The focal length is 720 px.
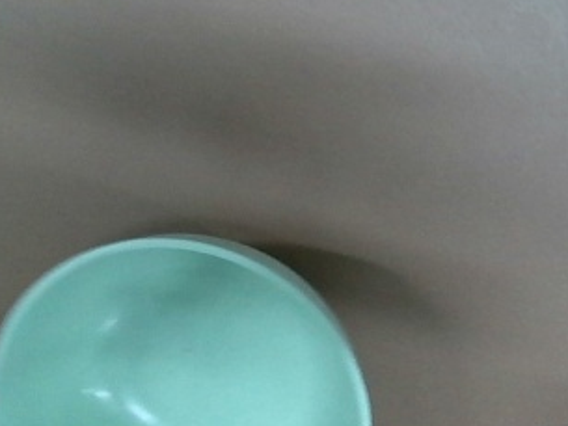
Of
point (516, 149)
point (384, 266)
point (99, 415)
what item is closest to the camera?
point (516, 149)

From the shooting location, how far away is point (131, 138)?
0.949 ft

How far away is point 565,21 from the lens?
24.7 cm

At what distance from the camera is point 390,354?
0.962 ft

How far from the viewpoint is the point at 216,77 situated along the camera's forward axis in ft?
0.91

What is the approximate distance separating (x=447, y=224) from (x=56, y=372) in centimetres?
16.4

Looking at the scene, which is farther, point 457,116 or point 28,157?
point 28,157

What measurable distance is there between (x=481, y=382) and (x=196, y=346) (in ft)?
0.38

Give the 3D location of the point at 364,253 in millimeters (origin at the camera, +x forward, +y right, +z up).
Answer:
(284, 32, -16)

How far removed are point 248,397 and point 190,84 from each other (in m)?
0.13

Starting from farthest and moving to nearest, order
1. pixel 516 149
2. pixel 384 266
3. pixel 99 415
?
1. pixel 99 415
2. pixel 384 266
3. pixel 516 149

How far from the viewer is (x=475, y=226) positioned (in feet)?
0.90

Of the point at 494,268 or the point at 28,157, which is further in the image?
the point at 28,157

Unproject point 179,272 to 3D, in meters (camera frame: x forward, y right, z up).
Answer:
(0.292, -0.040, -0.023)

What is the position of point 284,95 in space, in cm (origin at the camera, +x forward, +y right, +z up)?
(27.4, 0.0, 4.5)

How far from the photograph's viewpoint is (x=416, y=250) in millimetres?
280

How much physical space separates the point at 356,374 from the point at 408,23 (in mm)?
128

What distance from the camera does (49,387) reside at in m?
0.30

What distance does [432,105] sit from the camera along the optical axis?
0.866ft

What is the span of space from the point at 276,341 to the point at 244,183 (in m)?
0.06

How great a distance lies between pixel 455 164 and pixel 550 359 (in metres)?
0.09

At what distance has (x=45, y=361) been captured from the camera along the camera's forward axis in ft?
0.96

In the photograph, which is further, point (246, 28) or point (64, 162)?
point (64, 162)
